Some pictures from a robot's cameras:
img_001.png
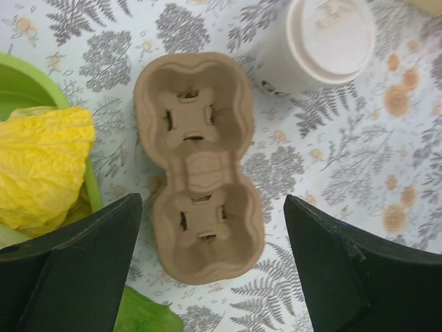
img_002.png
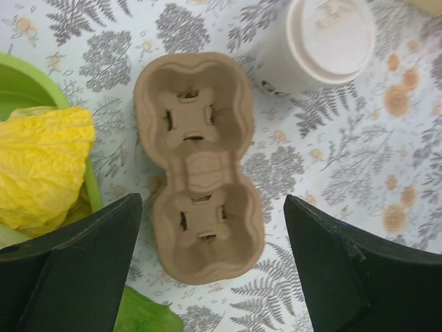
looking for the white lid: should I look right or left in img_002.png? right
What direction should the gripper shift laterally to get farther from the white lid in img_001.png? left
